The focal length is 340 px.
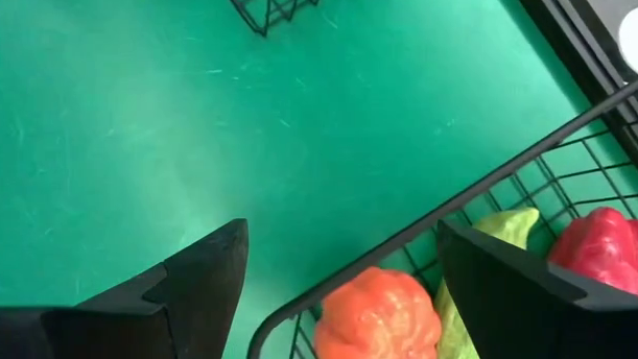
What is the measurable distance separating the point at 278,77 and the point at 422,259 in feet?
0.61

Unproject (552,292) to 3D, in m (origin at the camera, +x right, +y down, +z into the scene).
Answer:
(0.043, 0.021, 0.062)

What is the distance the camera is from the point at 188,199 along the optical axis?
259 mm

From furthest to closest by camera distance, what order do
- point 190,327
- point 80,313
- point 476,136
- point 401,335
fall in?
point 476,136 → point 401,335 → point 190,327 → point 80,313

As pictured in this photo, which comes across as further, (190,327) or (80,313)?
(190,327)

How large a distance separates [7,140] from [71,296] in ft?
0.41

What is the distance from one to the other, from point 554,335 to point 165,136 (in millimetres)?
267

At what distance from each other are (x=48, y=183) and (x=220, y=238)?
238mm

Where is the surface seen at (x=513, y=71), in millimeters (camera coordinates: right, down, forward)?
(174, -97, 303)

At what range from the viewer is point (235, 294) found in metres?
0.09

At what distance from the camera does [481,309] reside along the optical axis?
3.28 inches

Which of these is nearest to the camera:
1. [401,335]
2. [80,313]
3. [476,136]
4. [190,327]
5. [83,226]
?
[80,313]

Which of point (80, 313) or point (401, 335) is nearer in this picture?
point (80, 313)

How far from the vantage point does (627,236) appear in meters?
0.23

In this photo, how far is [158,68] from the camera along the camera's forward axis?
10.66 inches

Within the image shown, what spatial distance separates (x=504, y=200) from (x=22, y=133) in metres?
0.38

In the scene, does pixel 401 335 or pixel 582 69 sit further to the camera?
pixel 582 69

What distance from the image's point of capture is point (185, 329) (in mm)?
66

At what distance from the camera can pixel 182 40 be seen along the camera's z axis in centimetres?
27.6

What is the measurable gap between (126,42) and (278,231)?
194 millimetres

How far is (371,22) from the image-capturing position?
0.30 m

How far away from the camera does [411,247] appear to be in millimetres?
270

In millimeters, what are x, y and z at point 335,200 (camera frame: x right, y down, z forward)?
(13, 17, 270)
